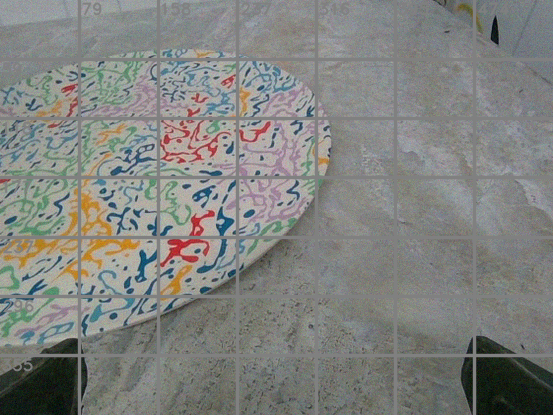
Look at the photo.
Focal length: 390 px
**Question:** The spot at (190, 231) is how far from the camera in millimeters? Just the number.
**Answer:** 178

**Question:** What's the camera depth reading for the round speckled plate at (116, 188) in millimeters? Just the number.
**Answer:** 204

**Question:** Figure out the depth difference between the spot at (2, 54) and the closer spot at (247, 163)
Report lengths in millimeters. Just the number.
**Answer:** 151

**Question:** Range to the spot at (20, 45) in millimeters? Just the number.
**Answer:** 377

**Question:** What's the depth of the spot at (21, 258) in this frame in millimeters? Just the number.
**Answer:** 172

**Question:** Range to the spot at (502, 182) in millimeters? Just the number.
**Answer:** 201

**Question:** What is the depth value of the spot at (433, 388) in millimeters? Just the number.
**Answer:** 129

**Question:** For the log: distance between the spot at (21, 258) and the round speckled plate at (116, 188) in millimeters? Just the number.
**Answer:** 56

